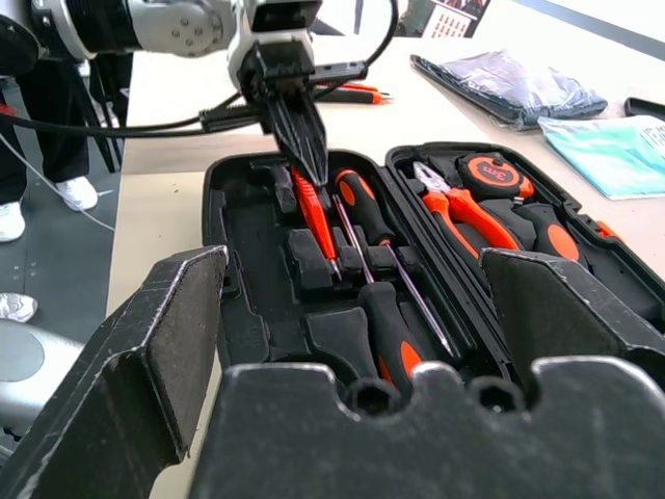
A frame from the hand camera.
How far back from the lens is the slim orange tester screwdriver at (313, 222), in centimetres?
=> 28.3 centimetres
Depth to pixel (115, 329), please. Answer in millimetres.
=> 62 millimetres
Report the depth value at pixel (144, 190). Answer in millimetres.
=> 328 millimetres
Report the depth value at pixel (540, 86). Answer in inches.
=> 20.7 inches
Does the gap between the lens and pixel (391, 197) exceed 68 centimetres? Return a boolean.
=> False
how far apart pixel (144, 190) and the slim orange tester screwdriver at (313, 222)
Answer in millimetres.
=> 146 millimetres
